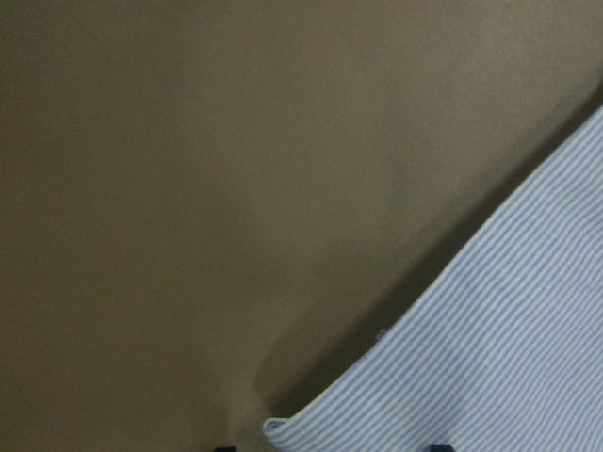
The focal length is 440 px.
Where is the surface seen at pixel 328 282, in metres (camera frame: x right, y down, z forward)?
(0.009, 0.019, 0.155)

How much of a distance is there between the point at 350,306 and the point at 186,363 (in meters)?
0.06

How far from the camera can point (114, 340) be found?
144 mm

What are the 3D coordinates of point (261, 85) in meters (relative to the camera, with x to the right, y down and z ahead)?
(-0.014, -0.050, 0.151)

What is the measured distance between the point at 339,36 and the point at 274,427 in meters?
0.13

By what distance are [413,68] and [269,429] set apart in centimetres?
13.3

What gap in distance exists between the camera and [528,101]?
0.543 feet

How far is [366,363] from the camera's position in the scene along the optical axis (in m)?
0.14

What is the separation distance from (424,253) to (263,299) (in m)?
0.06

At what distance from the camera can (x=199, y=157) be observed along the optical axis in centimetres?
14.8

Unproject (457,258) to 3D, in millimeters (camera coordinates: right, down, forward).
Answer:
(53, 10, 150)

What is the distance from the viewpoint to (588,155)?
15.8cm

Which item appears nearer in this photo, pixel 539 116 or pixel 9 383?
pixel 9 383

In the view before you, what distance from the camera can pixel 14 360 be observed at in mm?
140

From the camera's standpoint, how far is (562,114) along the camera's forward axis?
16.8cm

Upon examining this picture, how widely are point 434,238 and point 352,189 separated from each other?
3.5 cm

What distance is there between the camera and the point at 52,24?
0.14 m

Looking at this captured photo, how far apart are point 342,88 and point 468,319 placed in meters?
0.09

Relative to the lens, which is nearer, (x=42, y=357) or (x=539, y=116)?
(x=42, y=357)

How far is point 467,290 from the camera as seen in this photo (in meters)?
0.15
